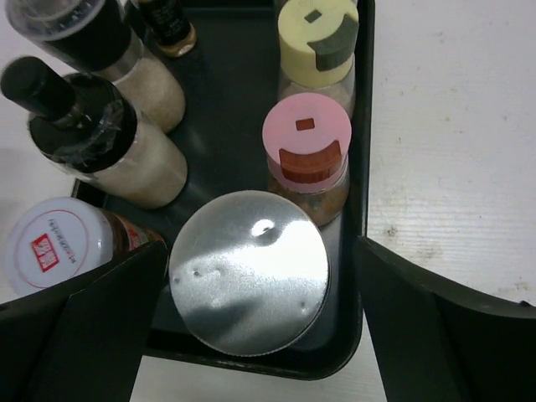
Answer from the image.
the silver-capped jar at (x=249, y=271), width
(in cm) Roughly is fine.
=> Approx. 6cm.
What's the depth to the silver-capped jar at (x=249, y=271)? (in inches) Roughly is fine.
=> Approx. 5in.
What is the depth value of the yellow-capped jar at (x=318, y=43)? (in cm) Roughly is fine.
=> Approx. 18cm.
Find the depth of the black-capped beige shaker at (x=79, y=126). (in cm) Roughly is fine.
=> Approx. 18cm.
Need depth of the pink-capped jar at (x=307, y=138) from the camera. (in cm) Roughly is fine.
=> Approx. 17cm.
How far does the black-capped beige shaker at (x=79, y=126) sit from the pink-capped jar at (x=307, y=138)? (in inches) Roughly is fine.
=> Approx. 5in.
